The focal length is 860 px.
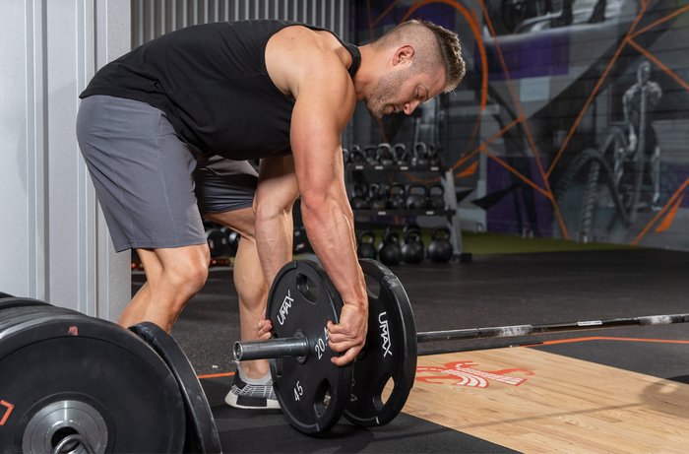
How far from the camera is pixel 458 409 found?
2291mm

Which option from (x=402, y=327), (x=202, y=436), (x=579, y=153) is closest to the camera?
(x=202, y=436)

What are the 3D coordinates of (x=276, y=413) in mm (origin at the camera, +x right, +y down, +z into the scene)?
(-178, 483, 2223)

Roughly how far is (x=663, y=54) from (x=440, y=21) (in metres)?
2.95

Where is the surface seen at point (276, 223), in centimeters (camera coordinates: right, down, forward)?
(-18, -1, 222)

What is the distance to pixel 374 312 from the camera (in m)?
1.95

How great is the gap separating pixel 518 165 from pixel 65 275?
6699mm

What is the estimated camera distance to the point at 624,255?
6930mm

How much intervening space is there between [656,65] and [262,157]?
614 centimetres

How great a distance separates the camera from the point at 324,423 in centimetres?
190

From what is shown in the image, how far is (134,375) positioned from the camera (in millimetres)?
1400

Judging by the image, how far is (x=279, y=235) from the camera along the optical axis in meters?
2.22

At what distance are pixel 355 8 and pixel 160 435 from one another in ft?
32.0

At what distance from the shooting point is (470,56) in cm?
930

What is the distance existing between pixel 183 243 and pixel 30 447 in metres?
0.60

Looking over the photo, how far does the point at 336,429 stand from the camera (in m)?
2.07

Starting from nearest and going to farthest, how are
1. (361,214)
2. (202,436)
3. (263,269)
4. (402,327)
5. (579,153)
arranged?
1. (202,436)
2. (402,327)
3. (263,269)
4. (361,214)
5. (579,153)

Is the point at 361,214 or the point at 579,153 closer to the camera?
the point at 361,214

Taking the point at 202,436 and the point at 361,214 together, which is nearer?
the point at 202,436

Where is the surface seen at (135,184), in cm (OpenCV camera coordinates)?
(-45, -9, 185)

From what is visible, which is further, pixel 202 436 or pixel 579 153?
pixel 579 153

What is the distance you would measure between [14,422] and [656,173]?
6.88 m

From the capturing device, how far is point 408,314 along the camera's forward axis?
183 centimetres
